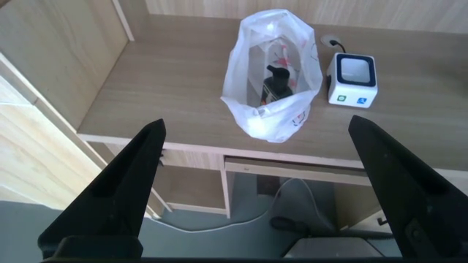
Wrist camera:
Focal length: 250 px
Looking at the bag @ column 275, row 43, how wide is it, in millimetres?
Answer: 193 mm
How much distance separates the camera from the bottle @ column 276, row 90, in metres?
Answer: 0.450 m
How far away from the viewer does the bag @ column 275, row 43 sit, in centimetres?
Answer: 65.5 cm
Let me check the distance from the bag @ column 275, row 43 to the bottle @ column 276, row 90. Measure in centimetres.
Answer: 26.7 cm
